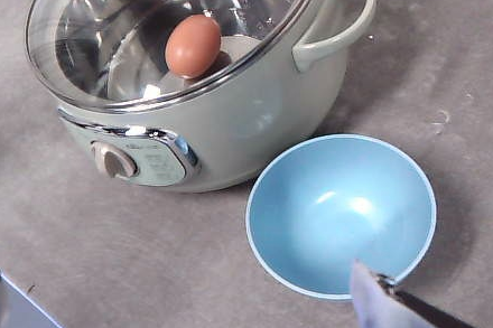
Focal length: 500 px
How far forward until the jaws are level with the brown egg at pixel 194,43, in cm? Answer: Looks like 31.5 centimeters.
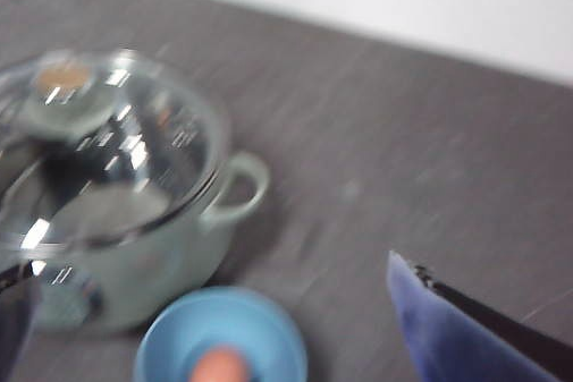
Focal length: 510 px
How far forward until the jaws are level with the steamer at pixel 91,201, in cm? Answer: Looks like 36.6 centimeters.
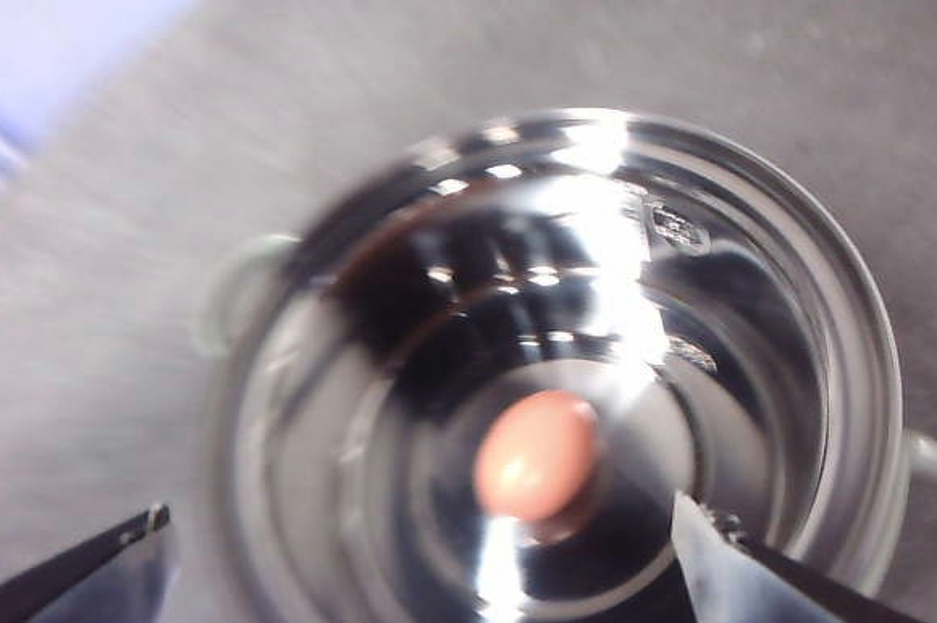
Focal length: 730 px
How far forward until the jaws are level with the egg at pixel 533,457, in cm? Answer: Looks like 14.1 centimeters.
